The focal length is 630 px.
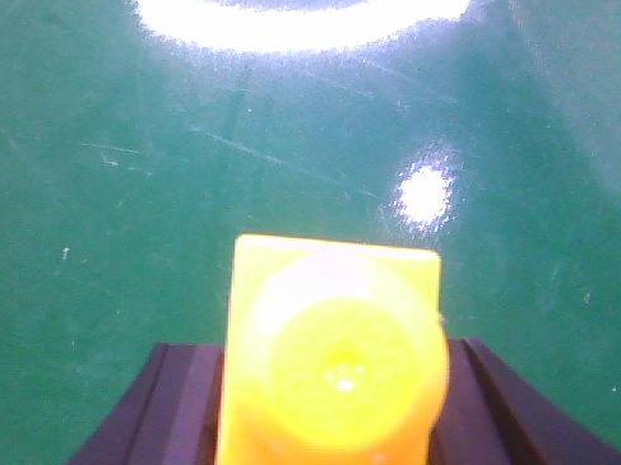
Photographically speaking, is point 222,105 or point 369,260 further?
point 222,105

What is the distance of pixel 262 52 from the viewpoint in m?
0.295

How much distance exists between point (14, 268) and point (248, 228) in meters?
0.098

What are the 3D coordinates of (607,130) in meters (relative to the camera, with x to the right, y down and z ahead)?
(0.135, -0.047, 0.287)

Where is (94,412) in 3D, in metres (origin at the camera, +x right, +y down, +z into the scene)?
(-0.086, 0.072, 0.254)

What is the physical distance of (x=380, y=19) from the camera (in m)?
0.300

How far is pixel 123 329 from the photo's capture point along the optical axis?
26.1 centimetres

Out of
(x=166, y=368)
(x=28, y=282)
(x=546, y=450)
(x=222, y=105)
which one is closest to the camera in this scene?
(x=546, y=450)

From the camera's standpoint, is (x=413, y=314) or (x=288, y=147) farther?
(x=288, y=147)

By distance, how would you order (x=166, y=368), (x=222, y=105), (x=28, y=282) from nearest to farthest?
(x=166, y=368) < (x=28, y=282) < (x=222, y=105)

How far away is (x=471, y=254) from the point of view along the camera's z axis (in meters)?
0.272

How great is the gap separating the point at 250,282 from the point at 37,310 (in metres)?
0.194

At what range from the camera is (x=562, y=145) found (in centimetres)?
28.5

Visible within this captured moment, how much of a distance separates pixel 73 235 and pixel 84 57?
85mm

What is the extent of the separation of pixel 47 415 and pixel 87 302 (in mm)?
46

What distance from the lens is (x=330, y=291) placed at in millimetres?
86

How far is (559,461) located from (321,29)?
0.256 m

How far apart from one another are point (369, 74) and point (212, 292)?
12.4cm

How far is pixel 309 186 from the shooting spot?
0.279m

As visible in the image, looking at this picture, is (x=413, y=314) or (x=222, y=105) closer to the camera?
(x=413, y=314)

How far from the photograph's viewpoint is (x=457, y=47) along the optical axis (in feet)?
0.974

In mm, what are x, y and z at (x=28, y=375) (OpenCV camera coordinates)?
(-113, 57, 255)

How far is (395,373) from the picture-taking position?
8.2cm
